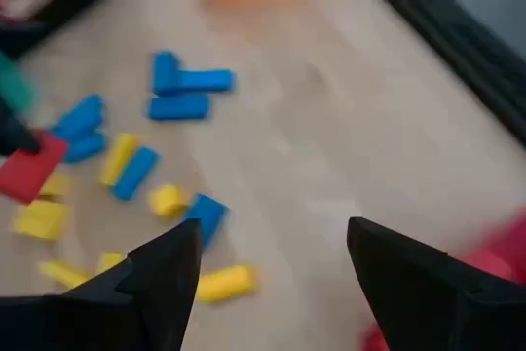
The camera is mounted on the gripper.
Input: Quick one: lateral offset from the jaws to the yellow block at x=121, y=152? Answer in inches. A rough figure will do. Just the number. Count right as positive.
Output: -7
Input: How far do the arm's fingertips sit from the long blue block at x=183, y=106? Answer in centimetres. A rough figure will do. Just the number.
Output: 35
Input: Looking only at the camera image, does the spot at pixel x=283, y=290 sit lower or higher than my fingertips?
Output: lower
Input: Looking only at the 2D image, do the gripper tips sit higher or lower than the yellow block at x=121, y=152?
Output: lower
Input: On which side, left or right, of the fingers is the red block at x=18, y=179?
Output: left
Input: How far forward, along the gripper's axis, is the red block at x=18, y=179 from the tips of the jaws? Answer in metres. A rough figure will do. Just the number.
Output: 0.13
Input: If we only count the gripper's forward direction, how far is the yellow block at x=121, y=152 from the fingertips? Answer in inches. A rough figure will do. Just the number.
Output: 13
